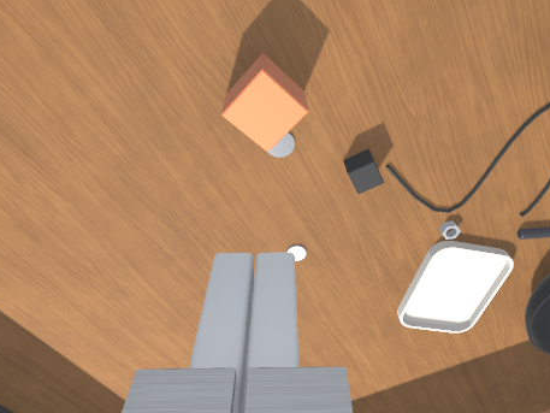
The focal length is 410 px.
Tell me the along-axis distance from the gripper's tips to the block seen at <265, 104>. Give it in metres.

about 0.168m

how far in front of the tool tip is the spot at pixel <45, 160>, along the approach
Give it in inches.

about 8.3in

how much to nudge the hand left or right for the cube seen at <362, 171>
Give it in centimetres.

7.6cm right

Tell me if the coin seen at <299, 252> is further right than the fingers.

yes

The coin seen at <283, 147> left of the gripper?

no

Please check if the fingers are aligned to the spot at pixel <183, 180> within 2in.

no

